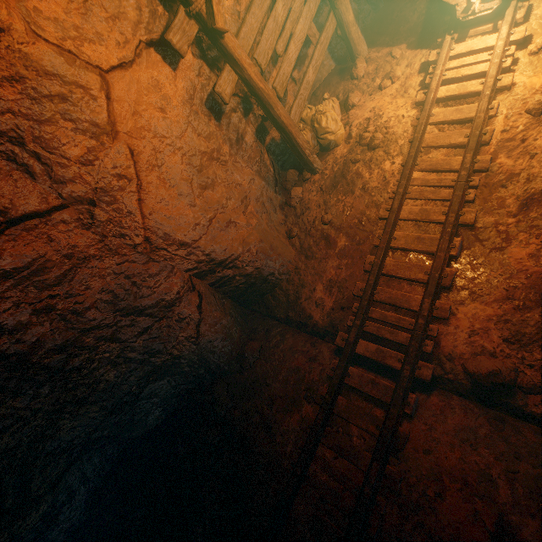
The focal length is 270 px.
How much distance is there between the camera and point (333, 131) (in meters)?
4.80

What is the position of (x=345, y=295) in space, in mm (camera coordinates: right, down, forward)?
(1133, 365, 4098)

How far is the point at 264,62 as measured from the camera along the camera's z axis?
3883 mm

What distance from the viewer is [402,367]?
10.5ft

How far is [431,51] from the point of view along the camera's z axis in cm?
445

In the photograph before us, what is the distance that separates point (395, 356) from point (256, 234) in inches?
106

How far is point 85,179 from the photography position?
2734mm

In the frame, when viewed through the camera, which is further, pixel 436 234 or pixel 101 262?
pixel 436 234

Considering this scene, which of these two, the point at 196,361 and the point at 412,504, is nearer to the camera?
the point at 412,504

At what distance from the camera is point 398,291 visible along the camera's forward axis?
11.8 ft

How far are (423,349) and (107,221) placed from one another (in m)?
3.88

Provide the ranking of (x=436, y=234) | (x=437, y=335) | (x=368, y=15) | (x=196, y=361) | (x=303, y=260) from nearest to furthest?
(x=437, y=335)
(x=436, y=234)
(x=196, y=361)
(x=303, y=260)
(x=368, y=15)

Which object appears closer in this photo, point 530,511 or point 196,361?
point 530,511

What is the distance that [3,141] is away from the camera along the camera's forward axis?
7.61 ft

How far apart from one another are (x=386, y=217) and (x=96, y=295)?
3979 mm

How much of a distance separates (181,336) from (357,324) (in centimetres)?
249

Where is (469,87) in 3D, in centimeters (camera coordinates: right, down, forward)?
(287, -265, 391)

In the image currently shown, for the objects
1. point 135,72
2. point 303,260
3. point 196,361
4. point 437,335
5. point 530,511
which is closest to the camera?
point 530,511

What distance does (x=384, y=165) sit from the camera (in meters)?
4.30

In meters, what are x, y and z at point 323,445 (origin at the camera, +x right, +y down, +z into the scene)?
(0.62, 2.07, 3.23)

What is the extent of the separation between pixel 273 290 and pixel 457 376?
2853mm

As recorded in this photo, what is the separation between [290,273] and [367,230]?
4.72 ft

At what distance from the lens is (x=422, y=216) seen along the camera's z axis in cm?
372
